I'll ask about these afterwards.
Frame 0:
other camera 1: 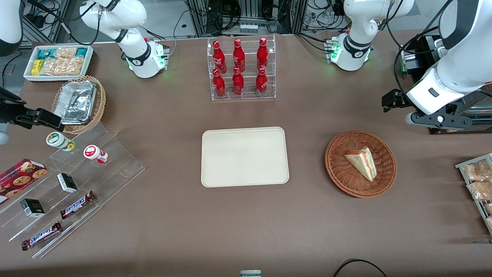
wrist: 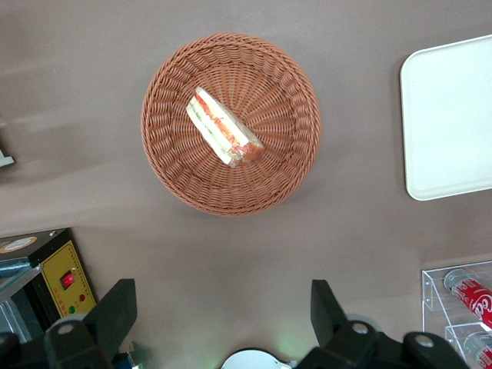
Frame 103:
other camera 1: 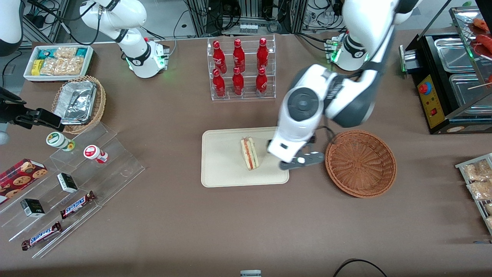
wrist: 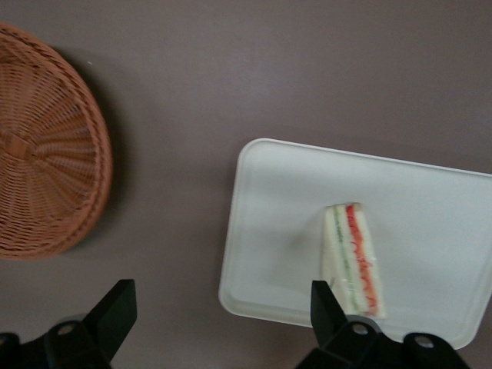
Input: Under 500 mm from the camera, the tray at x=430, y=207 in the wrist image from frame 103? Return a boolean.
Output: true
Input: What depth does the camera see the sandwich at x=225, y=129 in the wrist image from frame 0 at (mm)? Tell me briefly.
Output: Around 434 mm.
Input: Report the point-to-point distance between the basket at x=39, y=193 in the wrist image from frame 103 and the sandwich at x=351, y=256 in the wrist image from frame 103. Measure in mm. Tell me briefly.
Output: The distance is about 426 mm.
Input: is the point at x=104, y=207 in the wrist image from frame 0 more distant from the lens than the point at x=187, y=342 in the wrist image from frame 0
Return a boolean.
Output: false
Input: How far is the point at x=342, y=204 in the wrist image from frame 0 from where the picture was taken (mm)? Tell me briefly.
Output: Its depth is about 574 mm.
